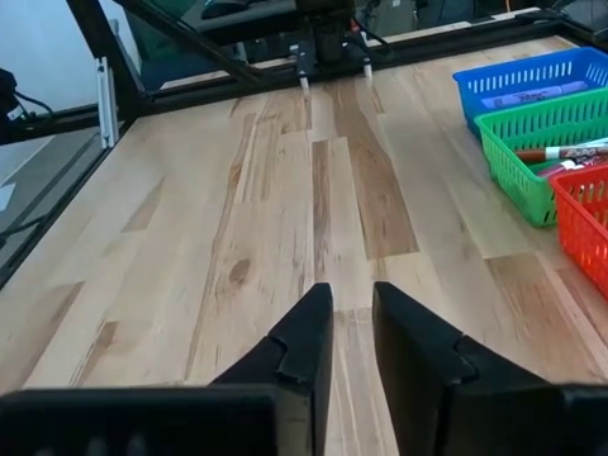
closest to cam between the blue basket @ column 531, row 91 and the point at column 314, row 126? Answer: Should be the blue basket @ column 531, row 91.
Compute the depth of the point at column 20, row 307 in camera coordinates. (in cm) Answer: 39 cm from the camera.
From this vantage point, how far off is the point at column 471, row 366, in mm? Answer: 62 mm from the camera.
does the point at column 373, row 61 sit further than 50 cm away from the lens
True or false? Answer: true
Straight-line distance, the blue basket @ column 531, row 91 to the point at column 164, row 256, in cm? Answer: 43 cm or so.
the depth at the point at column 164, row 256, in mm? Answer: It's roughly 402 mm from the lens.
